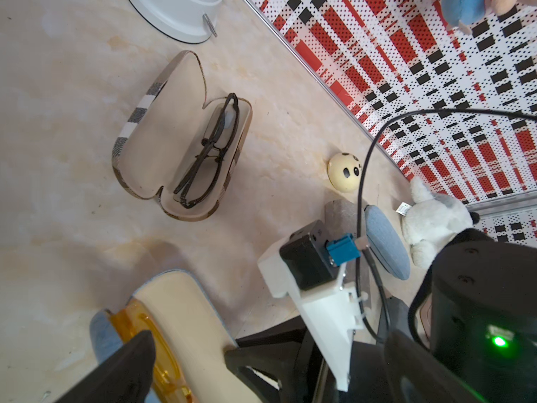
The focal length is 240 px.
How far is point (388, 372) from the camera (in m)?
0.093
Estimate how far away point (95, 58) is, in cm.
23.0
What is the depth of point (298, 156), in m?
0.387
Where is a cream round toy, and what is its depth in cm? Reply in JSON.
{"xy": [345, 167], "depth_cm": 40.4}
